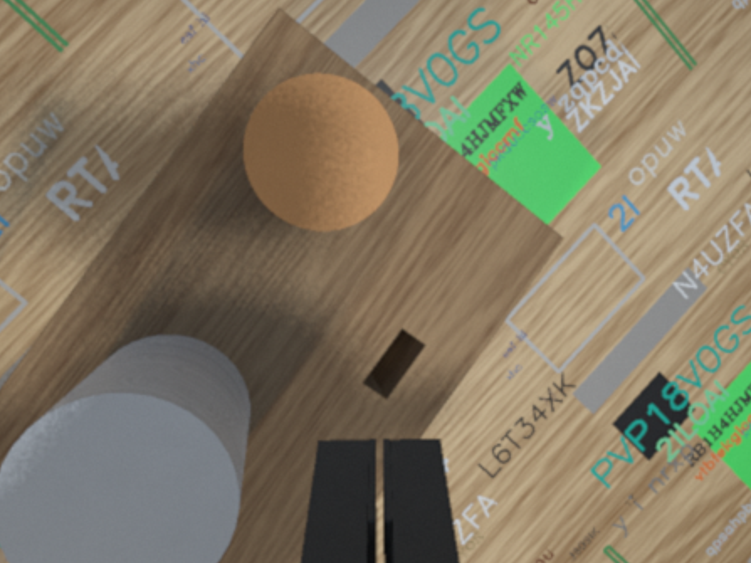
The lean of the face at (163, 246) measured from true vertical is 90°.
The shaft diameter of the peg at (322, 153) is 3.7 centimetres.
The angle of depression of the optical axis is 79°.
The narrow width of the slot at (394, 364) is 1.0 centimetres.
